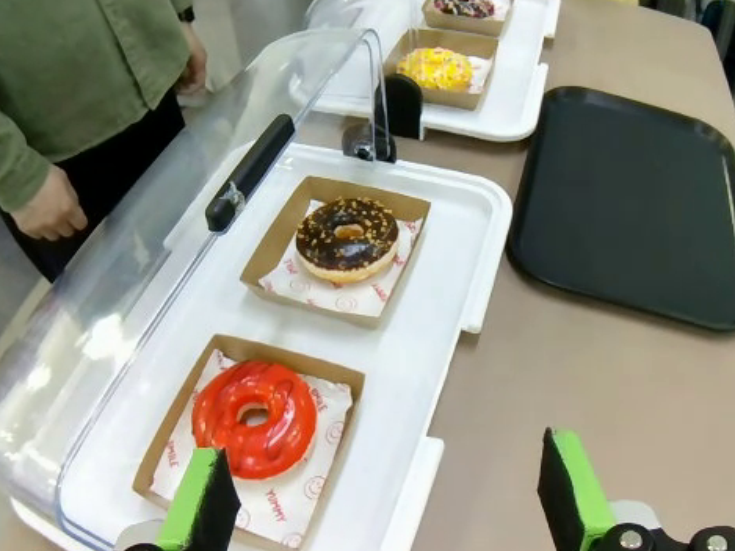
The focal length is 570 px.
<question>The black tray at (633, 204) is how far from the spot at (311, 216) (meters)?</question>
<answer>0.344 m</answer>
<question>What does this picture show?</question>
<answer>Decorated donuts sit in small cardboard trays on white display trays with clear covers, with an empty black tray on the table beside them.</answer>
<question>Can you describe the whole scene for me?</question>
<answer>A light brown table holds white display trays with clear covers, and on them are donuts in paper-lined cardboard trays, including a red-glazed one, a dark chocolate one with golden bits, and a yellow one with sprinkles. An empty black tray lies to the right, and a person in a green top stands on the left. Two gripper fingers with bright green parts reach in from the bottom edge.</answer>
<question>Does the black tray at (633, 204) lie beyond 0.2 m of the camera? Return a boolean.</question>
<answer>true</answer>
